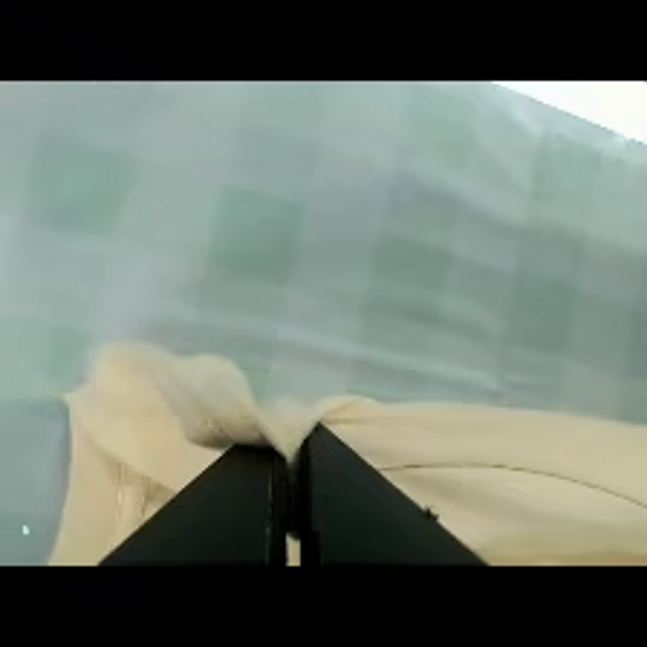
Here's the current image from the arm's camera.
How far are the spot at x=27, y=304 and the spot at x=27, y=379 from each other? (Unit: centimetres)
3.0 centimeters
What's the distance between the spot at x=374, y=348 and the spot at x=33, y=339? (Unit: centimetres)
14.6 centimeters
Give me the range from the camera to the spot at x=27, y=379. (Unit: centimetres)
27.2 centimeters
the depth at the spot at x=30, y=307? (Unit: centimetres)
27.3 centimeters
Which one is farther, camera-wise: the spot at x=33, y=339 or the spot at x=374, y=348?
the spot at x=374, y=348
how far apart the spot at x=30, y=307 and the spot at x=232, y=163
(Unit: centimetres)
10.4 centimeters
